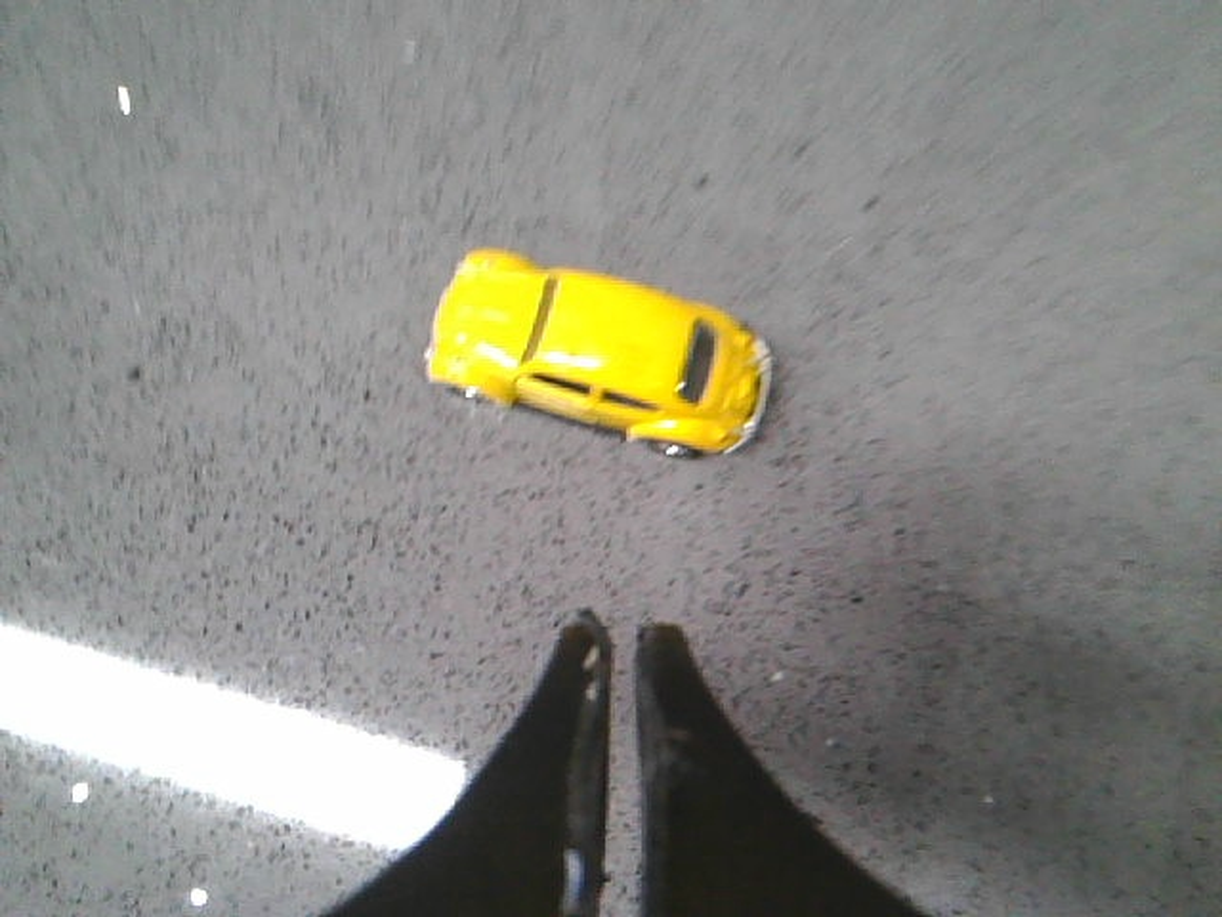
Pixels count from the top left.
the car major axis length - 11 centimetres
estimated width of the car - 5 centimetres
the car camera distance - 27 centimetres
